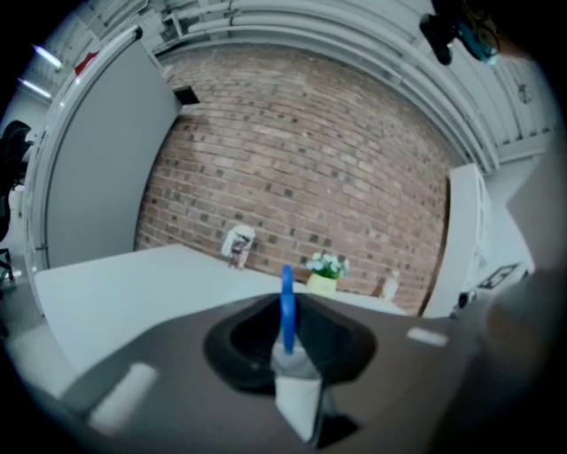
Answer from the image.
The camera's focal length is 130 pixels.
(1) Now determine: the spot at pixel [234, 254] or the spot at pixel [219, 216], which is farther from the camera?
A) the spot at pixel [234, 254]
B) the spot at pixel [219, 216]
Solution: B)
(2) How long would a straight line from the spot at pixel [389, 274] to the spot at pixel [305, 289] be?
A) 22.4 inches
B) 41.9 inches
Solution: A)
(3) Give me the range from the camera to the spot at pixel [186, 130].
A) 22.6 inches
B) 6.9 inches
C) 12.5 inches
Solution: A)
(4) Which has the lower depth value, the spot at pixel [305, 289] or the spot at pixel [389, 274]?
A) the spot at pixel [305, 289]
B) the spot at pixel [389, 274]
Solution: A)
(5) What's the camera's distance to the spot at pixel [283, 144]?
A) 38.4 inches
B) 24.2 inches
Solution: B)
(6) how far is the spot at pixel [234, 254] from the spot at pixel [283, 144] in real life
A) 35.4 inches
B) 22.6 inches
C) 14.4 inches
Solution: B)
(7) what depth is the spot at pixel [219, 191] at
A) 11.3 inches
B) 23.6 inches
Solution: B)
